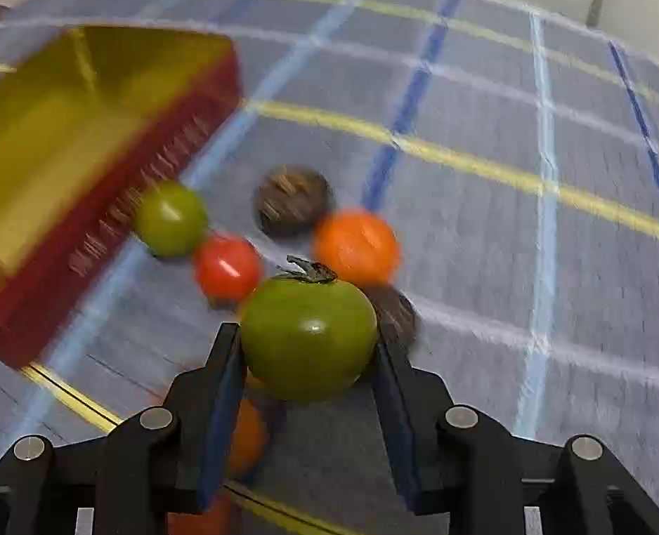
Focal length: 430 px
is point (347, 489) nearer to camera compared to point (589, 168)
Yes or no?

Yes.

Please report the distance between the lens and point (484, 130). Use a full sentence.

From where the picture was taken, point (484, 130) is about 11 in away.

Say how far point (531, 338) is from point (589, 168). Use a full sentence.

The actual distance between point (531, 338) and point (589, 168) is close to 6 in.

If I'm looking through this camera, how far away is point (105, 305)? Use a full sentence.

The estimated depth of point (105, 305) from the camera is 8 in.

What's the spatial distance between point (197, 392) and point (105, 305)? Use a full sentence.

Point (197, 392) and point (105, 305) are 5 in apart.

From point (347, 489), how far is point (484, 130)? Use a full sentence.

The vector from point (347, 489) to point (484, 130) has a length of 9 in.

Can you tell how far point (531, 338) is from the camera? Use a full sentence.

Measured from the camera, point (531, 338) is 7 in away.

Which sits closer to the camera, point (197, 392) or point (400, 21), in this frame? Use a full sentence.

From the camera's viewpoint, the closer of point (197, 392) and point (400, 21) is point (197, 392).

